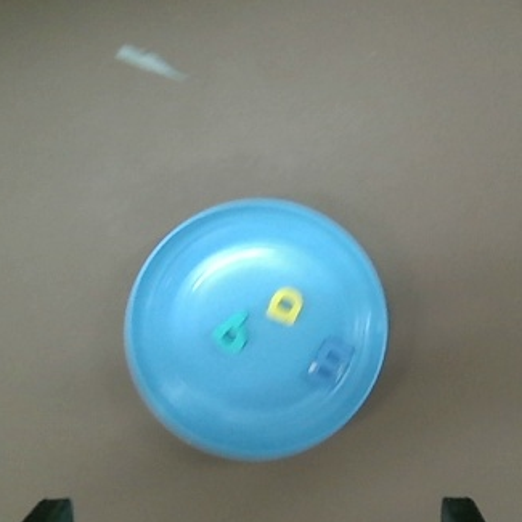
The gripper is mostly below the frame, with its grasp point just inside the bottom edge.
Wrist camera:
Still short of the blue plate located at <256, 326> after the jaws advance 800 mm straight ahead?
no
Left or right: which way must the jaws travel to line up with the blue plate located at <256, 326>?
left
